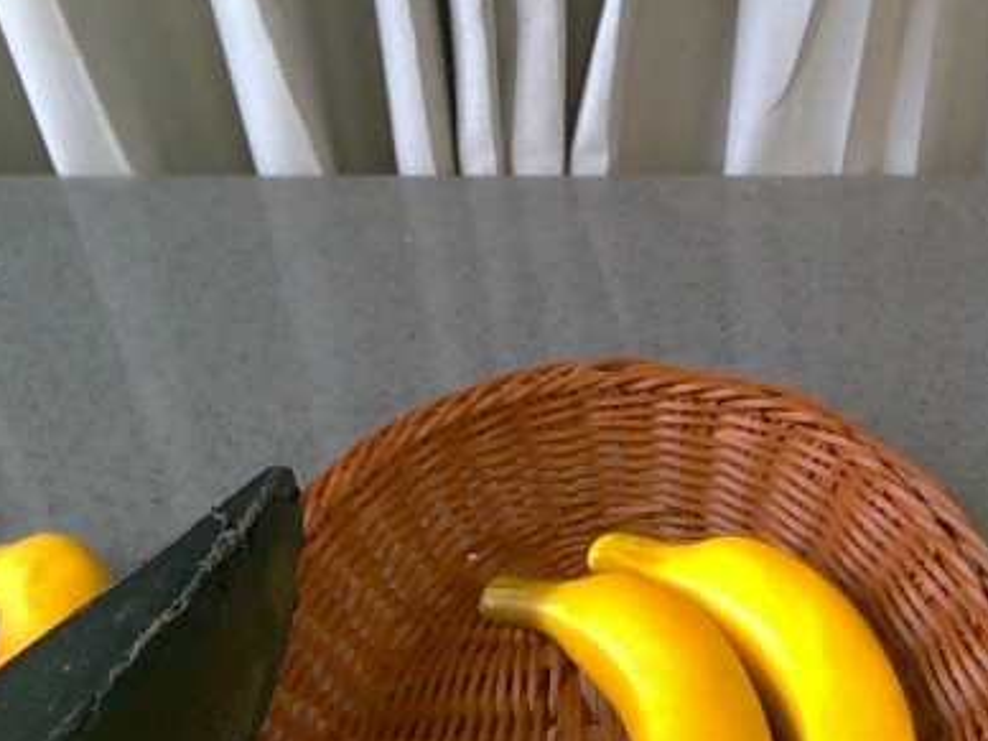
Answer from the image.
Prompt: camera to the wicker basket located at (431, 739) distance pls
[A] 66 cm [B] 32 cm
Response: [B] 32 cm

Prompt: From the jaws, how far left or right is the wicker basket?
[A] 7 cm to the right [B] 7 cm to the left
Response: [B] 7 cm to the left

Prompt: in gripper-cam coordinates, is the wicker basket an up move or a down move?
[A] up [B] down
Response: [B] down

